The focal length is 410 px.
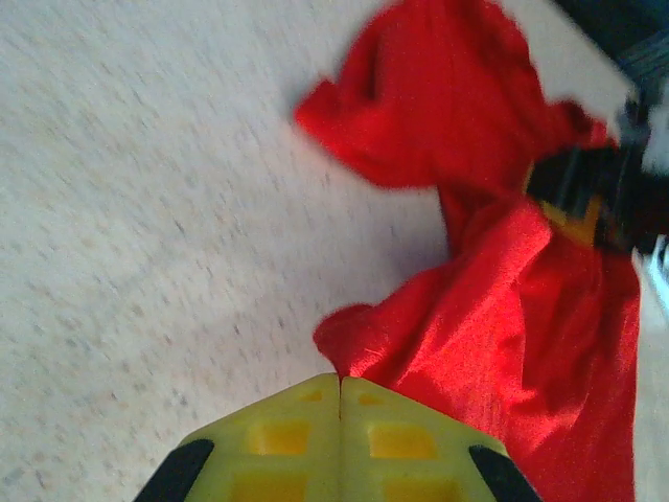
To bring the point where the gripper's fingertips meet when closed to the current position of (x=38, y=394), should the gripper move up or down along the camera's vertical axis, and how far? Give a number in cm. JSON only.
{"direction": "down", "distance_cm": 2.8}

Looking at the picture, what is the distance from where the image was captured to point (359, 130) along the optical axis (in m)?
0.288

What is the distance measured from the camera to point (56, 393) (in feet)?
0.582

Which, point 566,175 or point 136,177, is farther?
point 566,175

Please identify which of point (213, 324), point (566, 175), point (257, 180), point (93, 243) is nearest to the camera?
point (93, 243)

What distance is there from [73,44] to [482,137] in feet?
1.058

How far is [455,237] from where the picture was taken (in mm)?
334

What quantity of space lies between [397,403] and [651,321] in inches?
23.17

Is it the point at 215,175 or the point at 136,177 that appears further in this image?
the point at 215,175

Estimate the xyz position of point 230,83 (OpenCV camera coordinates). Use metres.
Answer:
(-0.065, -0.105, 0.255)

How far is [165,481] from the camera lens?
0.055 meters

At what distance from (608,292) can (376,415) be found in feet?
1.475

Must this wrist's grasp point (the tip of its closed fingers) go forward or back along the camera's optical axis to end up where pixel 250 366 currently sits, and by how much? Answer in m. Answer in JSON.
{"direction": "forward", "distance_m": 0.133}

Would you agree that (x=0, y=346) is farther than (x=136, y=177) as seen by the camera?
No

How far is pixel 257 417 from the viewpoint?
71 millimetres

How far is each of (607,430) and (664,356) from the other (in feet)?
0.672

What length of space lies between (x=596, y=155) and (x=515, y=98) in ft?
0.386

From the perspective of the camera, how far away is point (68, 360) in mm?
182

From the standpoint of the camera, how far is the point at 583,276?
390mm

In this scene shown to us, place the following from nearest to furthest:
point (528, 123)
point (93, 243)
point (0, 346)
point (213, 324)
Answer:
point (0, 346) → point (93, 243) → point (213, 324) → point (528, 123)

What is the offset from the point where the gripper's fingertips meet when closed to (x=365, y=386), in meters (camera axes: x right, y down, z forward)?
(0.005, -0.006, -0.009)

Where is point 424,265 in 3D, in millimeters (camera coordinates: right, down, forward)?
(70, 11, 314)

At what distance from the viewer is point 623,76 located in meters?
0.631

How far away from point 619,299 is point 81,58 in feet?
1.641

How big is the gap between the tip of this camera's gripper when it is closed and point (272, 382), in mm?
148

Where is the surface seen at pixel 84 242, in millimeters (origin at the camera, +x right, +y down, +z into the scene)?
(-121, -4, 195)

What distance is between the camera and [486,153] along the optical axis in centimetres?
37.7
